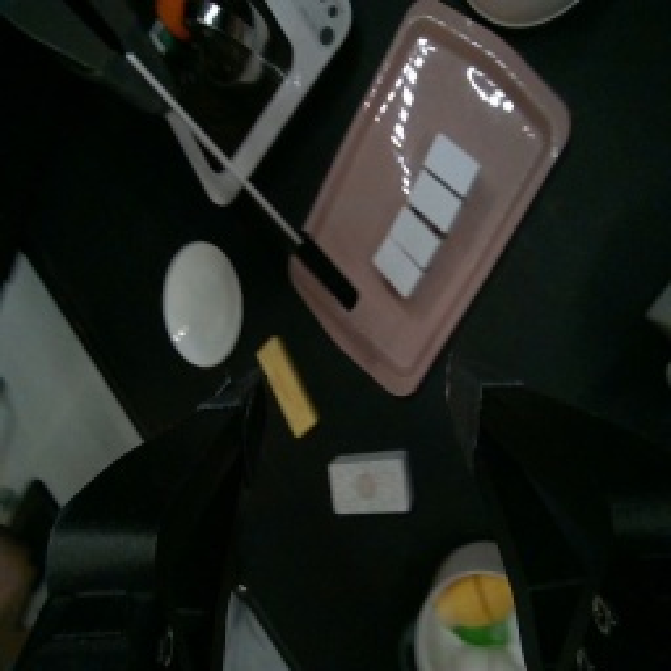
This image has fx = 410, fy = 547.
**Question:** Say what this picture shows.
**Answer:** It shows a dim overhead view of a dark table with a pink tray of white blocks, a white oval dish, a few loose blocks and some containers, seen past a black gripper.

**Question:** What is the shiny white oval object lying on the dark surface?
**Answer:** A small white oval dish

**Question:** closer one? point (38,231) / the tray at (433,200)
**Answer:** The tray at (433,200)

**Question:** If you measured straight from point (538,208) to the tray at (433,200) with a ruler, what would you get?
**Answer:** About 9.0 cm

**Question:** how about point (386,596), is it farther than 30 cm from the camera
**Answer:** Yes

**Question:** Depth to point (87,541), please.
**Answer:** About 7.1 cm

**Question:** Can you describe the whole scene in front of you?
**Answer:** I'm looking down at a dark tabletop between two black gripper fingers. A pink tray holds a row of four white blocks, with a long thin utensil resting across its edge, and a white oval dish, a yellow block and a pale box-shaped block sit nearby. A white container with metallic and orange items is at the top, and a cup with yellow and green contents is at the bottom.

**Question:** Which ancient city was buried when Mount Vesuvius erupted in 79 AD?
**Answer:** The Roman city of Pompeii was buried by the eruption.

